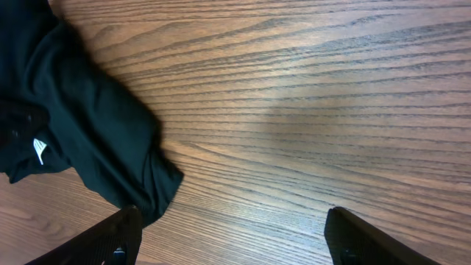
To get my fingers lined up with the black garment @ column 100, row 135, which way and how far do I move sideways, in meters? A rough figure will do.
left: 0.15

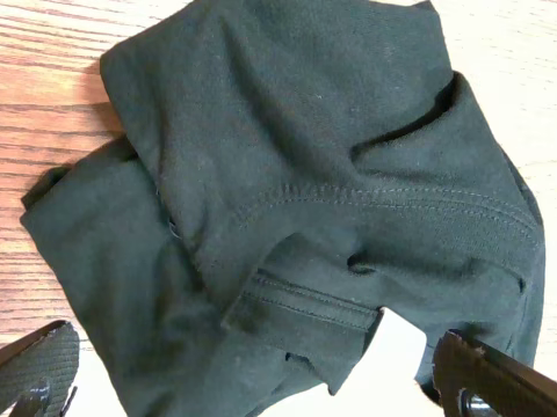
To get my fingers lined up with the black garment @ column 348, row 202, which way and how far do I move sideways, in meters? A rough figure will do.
right: 0.03

